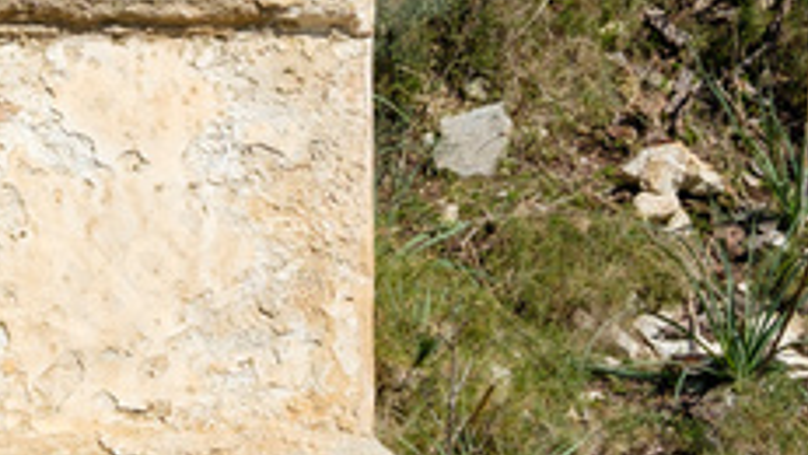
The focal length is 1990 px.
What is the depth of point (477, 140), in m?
5.04
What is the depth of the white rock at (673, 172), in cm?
496.9
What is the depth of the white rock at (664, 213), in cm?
487.5
